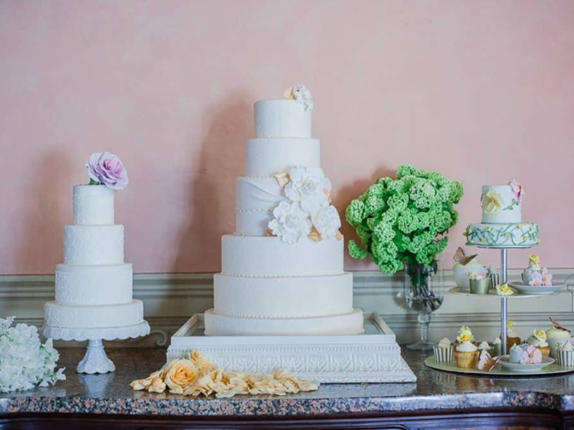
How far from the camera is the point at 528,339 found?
2812mm

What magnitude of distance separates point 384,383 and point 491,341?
92cm

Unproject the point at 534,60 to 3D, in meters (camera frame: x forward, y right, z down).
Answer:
(3.33, 1.10, -0.69)

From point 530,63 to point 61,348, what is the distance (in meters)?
2.42

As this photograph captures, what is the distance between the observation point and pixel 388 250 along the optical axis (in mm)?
3035

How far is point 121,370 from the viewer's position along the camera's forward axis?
2.83 metres

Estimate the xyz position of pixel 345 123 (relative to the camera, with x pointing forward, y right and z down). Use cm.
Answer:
(331, 26, -41)

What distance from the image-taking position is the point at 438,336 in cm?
334

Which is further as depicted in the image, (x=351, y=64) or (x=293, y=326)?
(x=351, y=64)

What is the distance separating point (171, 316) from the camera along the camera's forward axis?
10.8 ft

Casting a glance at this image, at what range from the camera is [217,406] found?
2341mm

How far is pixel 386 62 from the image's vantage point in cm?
332

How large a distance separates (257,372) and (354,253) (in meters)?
0.81

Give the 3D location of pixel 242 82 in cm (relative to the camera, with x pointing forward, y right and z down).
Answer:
(330, -20, -58)

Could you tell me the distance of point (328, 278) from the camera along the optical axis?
2768 millimetres

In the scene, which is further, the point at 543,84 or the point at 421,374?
the point at 543,84

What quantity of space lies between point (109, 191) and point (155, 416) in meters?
0.89

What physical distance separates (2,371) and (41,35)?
1553mm

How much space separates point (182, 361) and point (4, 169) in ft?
4.57

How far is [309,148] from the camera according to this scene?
286 cm

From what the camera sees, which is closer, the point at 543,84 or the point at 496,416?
the point at 496,416
